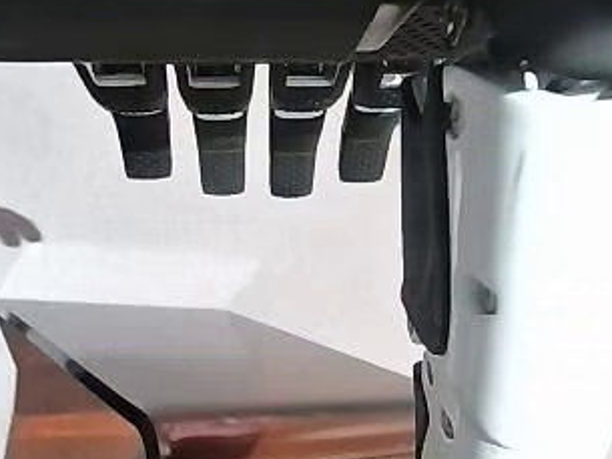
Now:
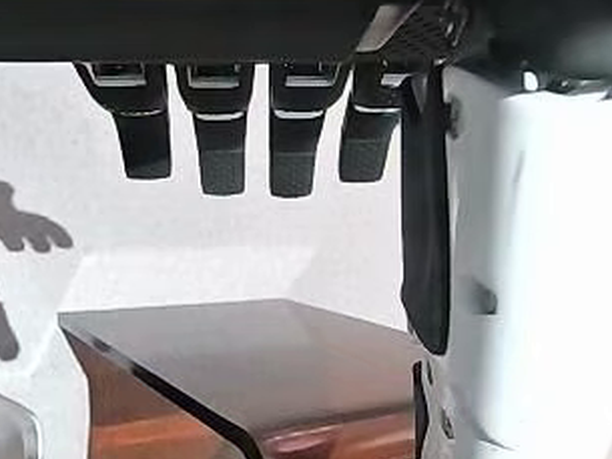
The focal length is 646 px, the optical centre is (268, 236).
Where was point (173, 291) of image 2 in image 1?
[113, 290]
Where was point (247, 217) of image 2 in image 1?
[195, 224]
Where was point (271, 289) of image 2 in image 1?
[212, 299]
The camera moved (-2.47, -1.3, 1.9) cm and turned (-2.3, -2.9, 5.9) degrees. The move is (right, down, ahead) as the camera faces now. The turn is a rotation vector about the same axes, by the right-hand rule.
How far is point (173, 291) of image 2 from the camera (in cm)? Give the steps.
In image 1: (113, 290)
Lens distortion: small
Without the rotation = (113, 290) rotated by (2.3, 2.9, -5.9) degrees = (152, 277)
Disparity in x = 152 - 173 = -21 px
Pixels from centre = 152 - 268 = -116 px
Depth = (focal length * move right - pixels from centre * move ahead) / disparity = (646 * (-2.47) - (-116) * 1.9) / (-21) = (-1595.62 - (-220.4)) / (-21) = -1375.22 / (-21) = 65.5 cm
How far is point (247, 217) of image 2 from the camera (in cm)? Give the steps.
In image 1: (195, 224)
Lens distortion: small
Without the rotation = (195, 224) rotated by (2.3, 2.9, -5.9) degrees = (226, 204)
Disparity in x = 226 - 247 = -21 px
Pixels from centre = 226 - 268 = -42 px
Depth = (focal length * move right - pixels from centre * move ahead) / disparity = (646 * (-2.47) - (-42) * 1.9) / (-21) = (-1595.62 - (-79.8)) / (-21) = -1515.82 / (-21) = 72.2 cm
